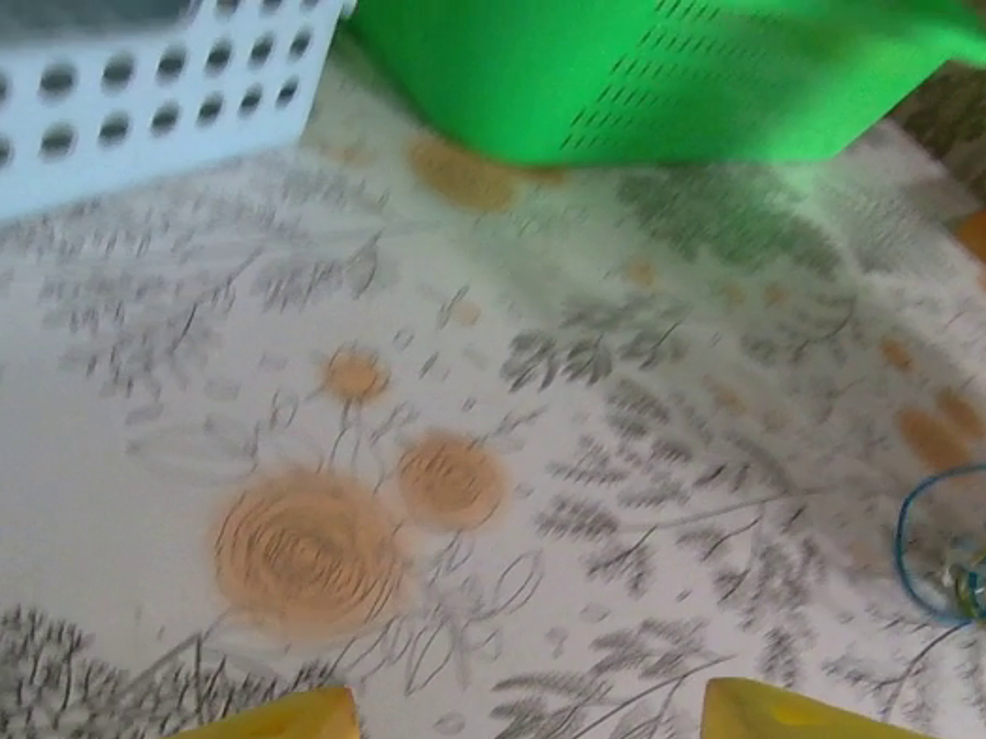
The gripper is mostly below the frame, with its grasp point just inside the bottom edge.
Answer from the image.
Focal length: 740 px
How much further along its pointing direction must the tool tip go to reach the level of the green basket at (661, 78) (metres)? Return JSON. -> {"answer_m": 0.235}
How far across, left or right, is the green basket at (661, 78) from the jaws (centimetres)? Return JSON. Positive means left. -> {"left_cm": -5.1}
